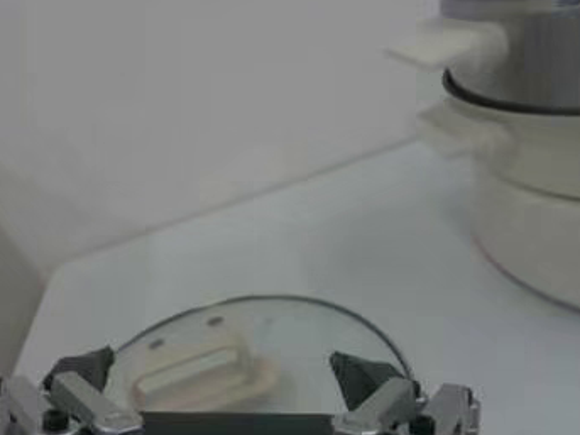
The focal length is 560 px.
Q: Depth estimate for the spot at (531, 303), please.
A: Maybe 42.7 cm.
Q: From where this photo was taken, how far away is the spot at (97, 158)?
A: Roughly 66.3 cm from the viewpoint.
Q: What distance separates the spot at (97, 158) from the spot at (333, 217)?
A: Around 29.7 cm.
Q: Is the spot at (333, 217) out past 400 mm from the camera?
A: yes
